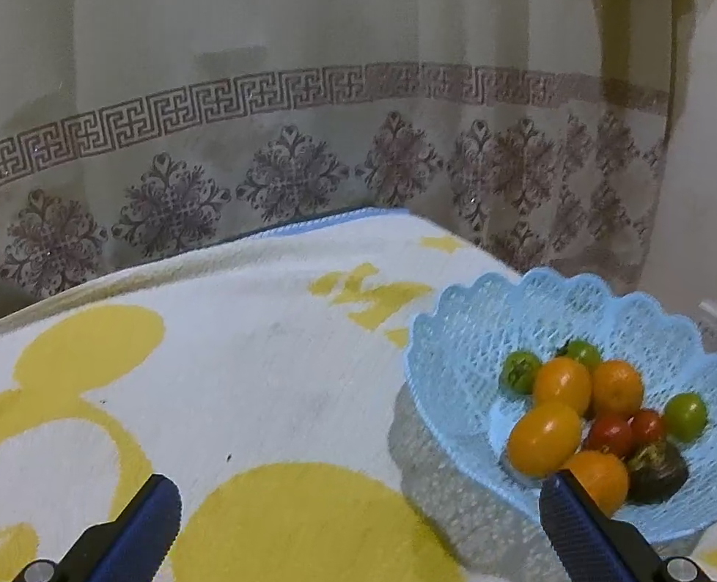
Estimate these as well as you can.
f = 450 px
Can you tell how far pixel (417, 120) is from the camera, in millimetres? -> about 597 millimetres
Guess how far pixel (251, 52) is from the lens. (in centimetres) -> about 45.6 centimetres
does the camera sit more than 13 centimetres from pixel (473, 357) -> yes
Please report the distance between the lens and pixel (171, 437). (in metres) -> about 0.258 metres
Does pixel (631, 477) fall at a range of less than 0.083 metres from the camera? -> no
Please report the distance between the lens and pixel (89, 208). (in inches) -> about 17.4 inches
